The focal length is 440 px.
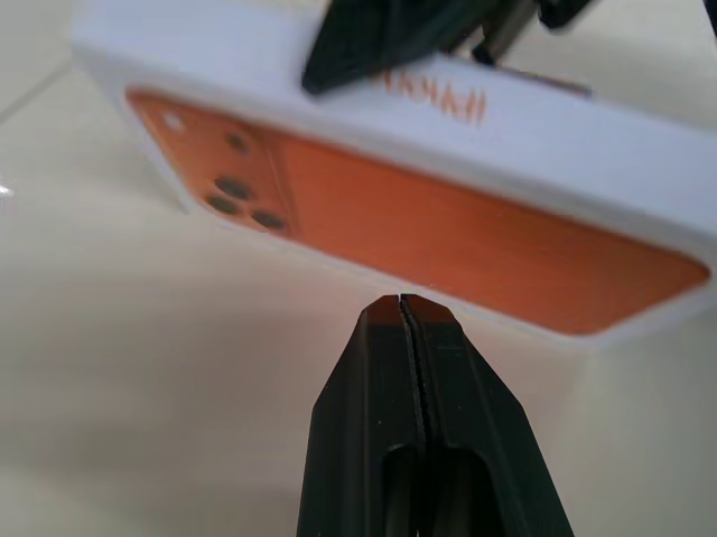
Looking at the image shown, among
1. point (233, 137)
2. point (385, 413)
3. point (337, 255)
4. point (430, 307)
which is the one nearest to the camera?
point (385, 413)

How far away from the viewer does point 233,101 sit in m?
0.12

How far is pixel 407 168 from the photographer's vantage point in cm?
11.4

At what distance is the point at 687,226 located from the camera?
0.318ft

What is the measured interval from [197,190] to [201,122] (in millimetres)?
52

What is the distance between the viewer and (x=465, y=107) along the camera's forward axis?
10.8cm

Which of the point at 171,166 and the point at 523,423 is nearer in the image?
the point at 523,423

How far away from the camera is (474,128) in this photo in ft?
0.35

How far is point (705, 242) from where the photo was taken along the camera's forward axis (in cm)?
9.8

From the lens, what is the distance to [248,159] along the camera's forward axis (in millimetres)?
142

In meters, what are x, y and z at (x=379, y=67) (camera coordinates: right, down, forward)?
(0.005, -0.047, 0.101)

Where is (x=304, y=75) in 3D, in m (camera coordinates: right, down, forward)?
(-0.013, -0.046, 0.103)

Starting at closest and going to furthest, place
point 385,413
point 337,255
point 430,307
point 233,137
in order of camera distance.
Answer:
1. point 385,413
2. point 430,307
3. point 233,137
4. point 337,255

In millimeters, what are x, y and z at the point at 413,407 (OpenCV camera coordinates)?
(8, 19, 61)

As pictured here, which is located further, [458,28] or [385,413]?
[458,28]

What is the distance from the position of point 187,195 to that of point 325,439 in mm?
152

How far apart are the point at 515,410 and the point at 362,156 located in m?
0.08

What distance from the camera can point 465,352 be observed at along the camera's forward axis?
0.07 meters

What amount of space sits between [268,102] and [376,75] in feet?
0.09

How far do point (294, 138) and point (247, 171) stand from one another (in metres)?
0.04

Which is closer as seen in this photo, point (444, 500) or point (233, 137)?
point (444, 500)

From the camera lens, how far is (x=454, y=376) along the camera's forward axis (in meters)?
0.07
